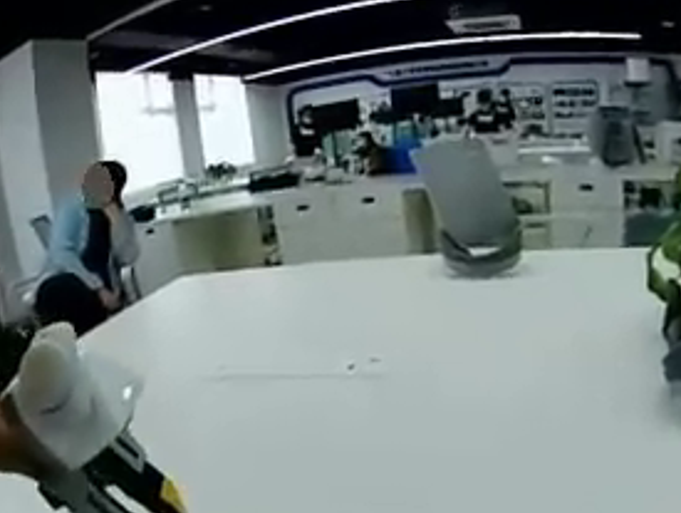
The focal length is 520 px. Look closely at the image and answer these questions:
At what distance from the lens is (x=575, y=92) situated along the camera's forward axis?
14.754ft

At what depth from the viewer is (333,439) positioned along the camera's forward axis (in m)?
0.518

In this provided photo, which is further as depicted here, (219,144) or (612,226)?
(219,144)

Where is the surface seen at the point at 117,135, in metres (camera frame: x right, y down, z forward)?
(-2.168, -1.235, 4.688)

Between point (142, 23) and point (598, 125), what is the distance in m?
3.841

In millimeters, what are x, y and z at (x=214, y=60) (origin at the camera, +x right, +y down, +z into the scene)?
(-1427, -2176, 5399)

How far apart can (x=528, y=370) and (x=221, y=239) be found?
3081mm

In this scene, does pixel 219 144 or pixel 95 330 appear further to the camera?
pixel 219 144

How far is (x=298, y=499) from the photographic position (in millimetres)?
430

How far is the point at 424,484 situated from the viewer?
0.419 metres

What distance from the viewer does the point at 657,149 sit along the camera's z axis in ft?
8.756

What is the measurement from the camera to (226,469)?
49.2 centimetres

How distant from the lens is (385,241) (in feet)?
9.066

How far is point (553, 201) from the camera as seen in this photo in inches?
94.36

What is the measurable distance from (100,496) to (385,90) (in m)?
5.195

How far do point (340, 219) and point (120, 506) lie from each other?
8.357 ft

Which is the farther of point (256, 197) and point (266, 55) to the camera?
point (266, 55)
